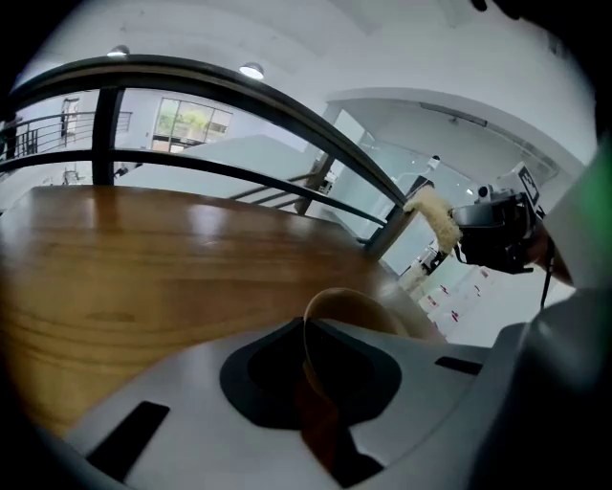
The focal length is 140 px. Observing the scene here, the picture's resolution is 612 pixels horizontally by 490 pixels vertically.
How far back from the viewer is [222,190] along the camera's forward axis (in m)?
1.63

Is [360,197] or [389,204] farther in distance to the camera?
[360,197]

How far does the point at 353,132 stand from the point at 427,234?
3.00 metres

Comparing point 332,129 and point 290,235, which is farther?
point 332,129

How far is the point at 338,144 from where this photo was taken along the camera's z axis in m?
0.41

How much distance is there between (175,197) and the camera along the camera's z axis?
0.760ft

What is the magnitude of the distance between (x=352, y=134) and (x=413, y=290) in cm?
394.1

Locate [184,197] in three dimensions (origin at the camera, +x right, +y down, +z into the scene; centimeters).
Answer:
(-25.3, -10.3, 24.5)

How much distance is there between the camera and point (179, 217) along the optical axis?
0.669 feet

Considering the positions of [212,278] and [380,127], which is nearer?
[212,278]

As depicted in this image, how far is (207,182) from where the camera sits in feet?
4.81

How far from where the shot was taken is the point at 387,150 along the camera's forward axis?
296.4cm

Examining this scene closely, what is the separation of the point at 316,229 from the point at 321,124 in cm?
31.5

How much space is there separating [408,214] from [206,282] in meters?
1.37

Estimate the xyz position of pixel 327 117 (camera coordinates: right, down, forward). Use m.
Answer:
(0.489, -2.668, 2.374)

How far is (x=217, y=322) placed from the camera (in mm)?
126

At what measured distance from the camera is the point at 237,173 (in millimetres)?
361
